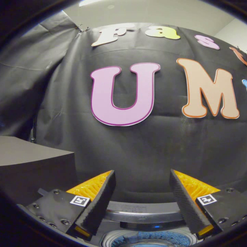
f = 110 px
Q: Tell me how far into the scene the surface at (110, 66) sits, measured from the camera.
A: 444 millimetres
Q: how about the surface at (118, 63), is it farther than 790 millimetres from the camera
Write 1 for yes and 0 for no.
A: 0
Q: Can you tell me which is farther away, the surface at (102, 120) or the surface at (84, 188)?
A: the surface at (102, 120)
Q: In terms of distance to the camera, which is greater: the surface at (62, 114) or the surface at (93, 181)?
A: the surface at (62, 114)
